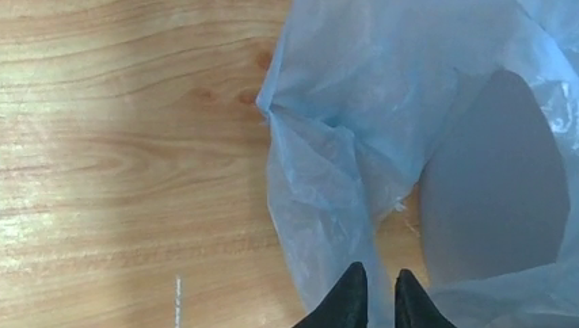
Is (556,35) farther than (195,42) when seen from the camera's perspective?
Yes

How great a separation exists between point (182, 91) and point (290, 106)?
28 millimetres

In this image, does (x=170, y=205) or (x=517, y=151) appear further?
(x=517, y=151)

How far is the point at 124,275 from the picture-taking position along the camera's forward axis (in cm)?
15.7

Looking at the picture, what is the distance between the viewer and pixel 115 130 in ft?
0.499

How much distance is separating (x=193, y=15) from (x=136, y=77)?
0.069 feet

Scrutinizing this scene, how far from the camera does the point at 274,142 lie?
160mm

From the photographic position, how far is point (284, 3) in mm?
159

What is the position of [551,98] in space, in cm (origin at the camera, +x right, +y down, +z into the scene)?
(8.3, -2.1, 17.8)

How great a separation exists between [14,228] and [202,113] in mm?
52

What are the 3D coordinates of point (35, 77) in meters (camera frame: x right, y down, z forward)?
(-0.057, -0.019, 0.146)

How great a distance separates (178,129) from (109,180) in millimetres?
21

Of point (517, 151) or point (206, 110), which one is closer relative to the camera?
point (206, 110)

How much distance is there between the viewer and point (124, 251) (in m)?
0.156

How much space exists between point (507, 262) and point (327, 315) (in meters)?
0.100

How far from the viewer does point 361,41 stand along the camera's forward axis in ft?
0.537

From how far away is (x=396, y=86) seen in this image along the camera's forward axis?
6.66 inches

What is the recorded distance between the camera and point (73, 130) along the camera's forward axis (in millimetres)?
149

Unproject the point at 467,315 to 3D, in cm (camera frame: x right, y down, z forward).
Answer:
(5.8, 4.9, 18.3)

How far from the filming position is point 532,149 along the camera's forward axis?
0.595ft

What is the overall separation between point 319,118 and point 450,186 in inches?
1.92
